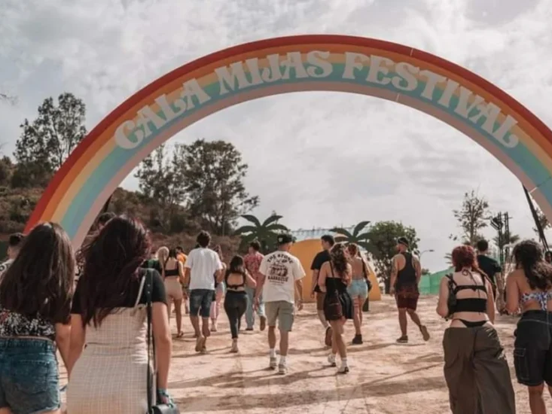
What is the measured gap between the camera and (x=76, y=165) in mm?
8056

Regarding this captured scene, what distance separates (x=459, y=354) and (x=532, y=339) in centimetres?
55

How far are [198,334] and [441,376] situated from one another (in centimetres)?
357

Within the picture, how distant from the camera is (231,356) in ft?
27.0

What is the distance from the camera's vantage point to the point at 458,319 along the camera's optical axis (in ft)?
15.2

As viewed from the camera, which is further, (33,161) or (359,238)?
(33,161)

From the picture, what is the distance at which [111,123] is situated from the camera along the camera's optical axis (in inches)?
321

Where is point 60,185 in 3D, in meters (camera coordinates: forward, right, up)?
(7.97, -2.97, 0.30)

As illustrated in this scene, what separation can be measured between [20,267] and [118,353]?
0.70 meters

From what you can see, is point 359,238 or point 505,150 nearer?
point 505,150

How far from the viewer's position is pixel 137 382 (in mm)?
2492

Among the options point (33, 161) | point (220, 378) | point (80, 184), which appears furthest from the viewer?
point (33, 161)

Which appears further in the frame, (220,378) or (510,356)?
(510,356)

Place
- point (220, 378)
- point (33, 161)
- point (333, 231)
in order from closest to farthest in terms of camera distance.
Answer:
point (220, 378) < point (333, 231) < point (33, 161)

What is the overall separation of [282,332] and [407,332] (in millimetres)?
4129

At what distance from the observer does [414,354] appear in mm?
8542

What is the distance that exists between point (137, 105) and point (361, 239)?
19201 mm

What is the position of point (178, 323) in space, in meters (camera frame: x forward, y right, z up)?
(10.08, -1.69, -2.01)

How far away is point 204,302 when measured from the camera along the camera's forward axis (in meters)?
8.91

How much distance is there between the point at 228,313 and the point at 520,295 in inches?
195

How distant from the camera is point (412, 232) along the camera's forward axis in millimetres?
48069

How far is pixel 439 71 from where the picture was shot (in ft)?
27.7

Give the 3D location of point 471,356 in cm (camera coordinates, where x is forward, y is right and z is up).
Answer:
(454, 149, -114)
